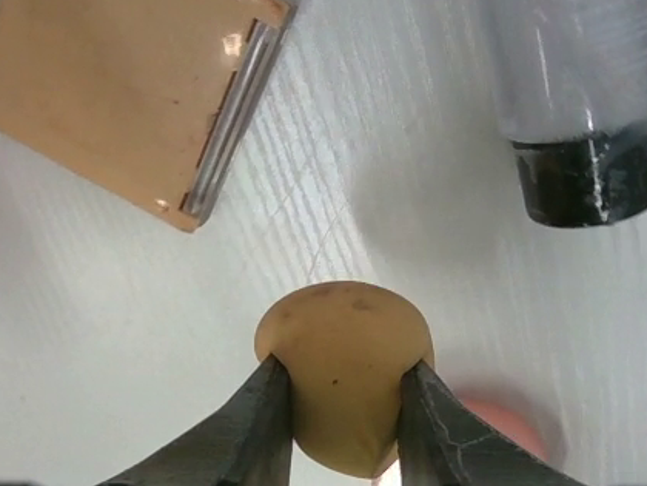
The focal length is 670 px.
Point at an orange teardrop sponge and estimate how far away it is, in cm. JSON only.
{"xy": [344, 358], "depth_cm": 13.3}
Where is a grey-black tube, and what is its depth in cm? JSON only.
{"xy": [579, 57], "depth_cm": 12.6}
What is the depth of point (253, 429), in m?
0.098
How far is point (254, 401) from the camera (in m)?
0.111
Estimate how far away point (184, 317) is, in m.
0.210
